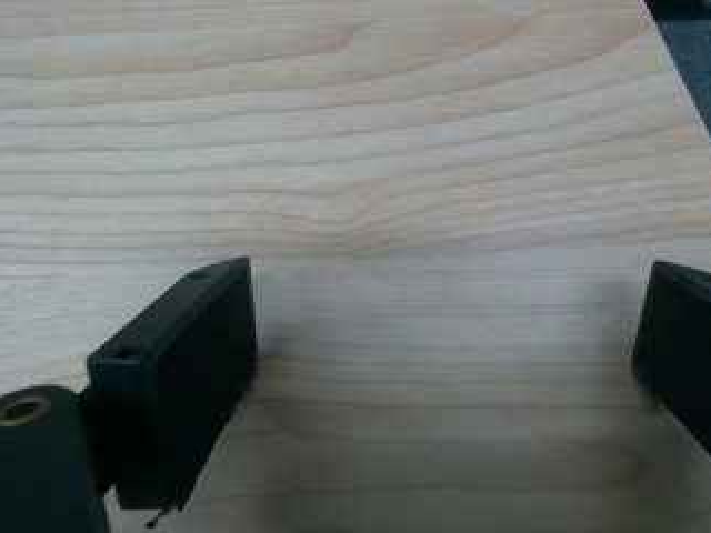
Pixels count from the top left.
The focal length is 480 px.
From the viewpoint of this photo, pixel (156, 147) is 13.6 centimetres away.
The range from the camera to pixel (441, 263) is 11.2 centimetres.
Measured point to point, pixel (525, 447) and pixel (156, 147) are 11.9 centimetres apart.
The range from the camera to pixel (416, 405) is 9.8 centimetres.
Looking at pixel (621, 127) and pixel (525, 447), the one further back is pixel (621, 127).
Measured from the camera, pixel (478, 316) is 10.6 centimetres away.
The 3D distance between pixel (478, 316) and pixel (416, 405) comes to 2.4 centimetres.
